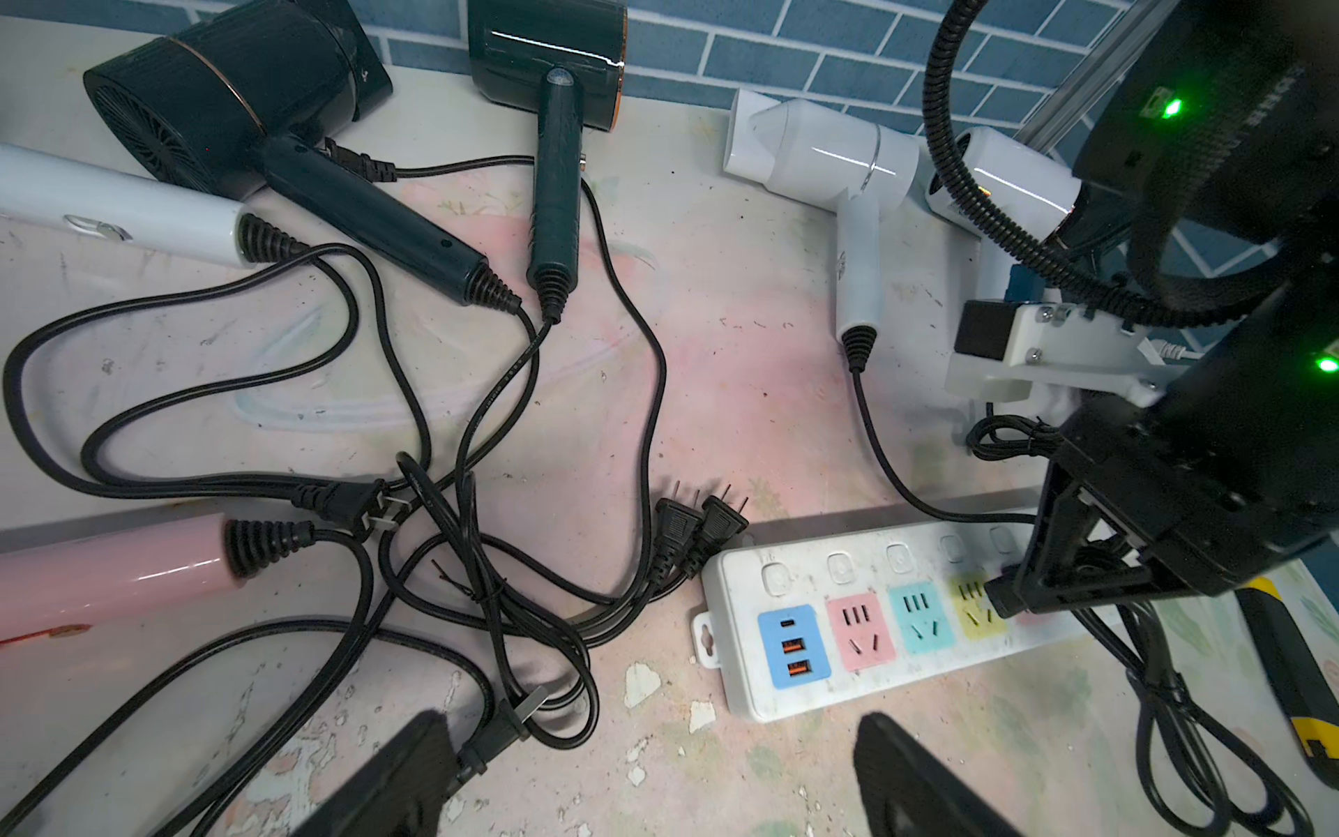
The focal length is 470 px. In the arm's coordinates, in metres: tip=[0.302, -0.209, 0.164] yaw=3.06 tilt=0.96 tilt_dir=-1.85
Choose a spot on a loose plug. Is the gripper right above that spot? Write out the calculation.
Loose plug: at (506, 723)
Going straight down, the gripper lands at: (569, 706)
Error right in the picture: about -0.028 m
Error up in the picture: about -0.005 m
Picture right, in the arm's axes = (cos(yaw), sin(yaw)) = (cos(3.06), sin(3.06)) = (-0.997, 0.082)
Picture up, in the arm's axes = (-sin(yaw), cos(yaw)) = (-0.082, -0.997)
Move = error right * picture right + error up * picture up = -0.028 * (-0.997, 0.082) + (-0.005) * (-0.082, -0.997) = (0.028, 0.003) m
New position = tip + move = (0.302, -0.209) + (0.028, 0.003) = (0.330, -0.206) m
Length of the move = sqrt(0.028^2 + 0.003^2) = 0.028 m
Lined up (within 0.02 m)? 0.028 >= 0.02, so no
